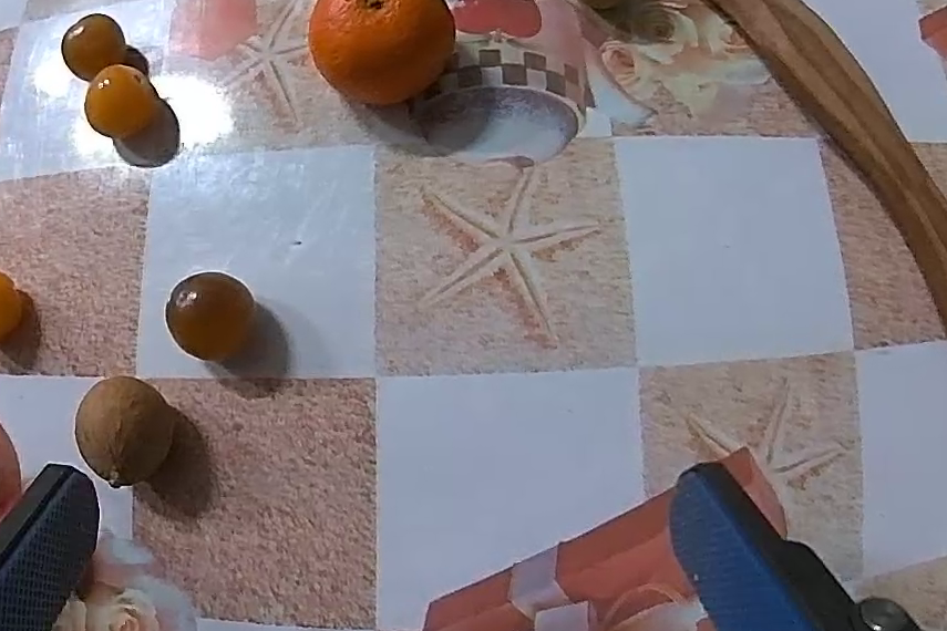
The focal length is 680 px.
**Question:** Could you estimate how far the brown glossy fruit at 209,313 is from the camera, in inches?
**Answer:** 6.3 in

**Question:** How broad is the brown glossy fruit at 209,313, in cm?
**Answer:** 2.1 cm

